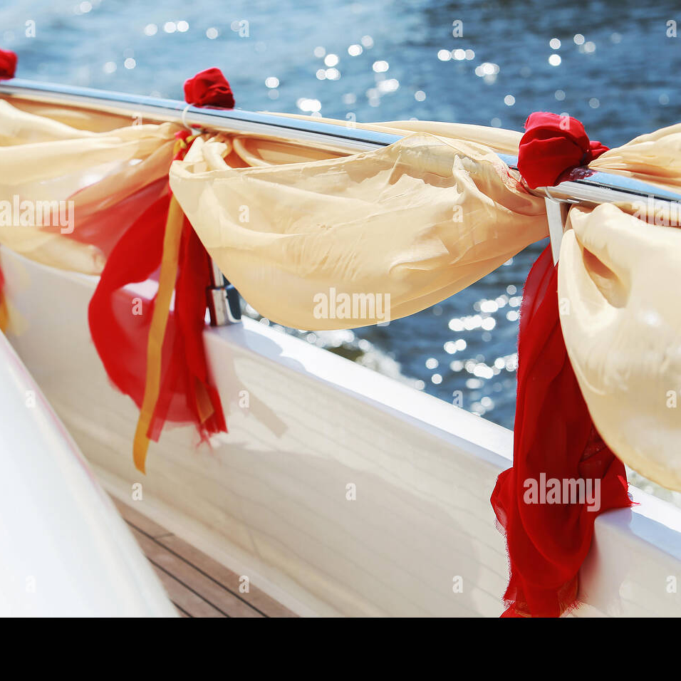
What's the distance from my viewpoint to the yellow ribbon near (157,332)? In m, please. -> 2.06
For this image, determine the depth of the red fabric knot near (554,148). In m, please. -> 1.49
Work out how far the beige fabric drape near (358,228) is from the camera's viewpoint. In m, please. -> 1.61
how far between the red fabric knot near (554,148) and the red ribbon streamer near (551,459)
In m, please. -> 0.34
How far does the camera sit from the red ribbon streamer near (551,459)? In m, please. -> 1.56
Find the depth of pixel (634,526). In m, please. -> 1.54
